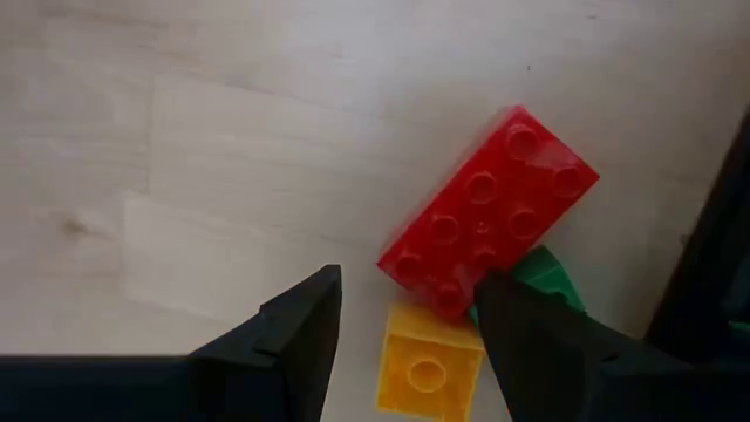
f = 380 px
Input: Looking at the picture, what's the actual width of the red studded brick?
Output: about 3.2 cm
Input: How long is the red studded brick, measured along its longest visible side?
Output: about 6.3 cm
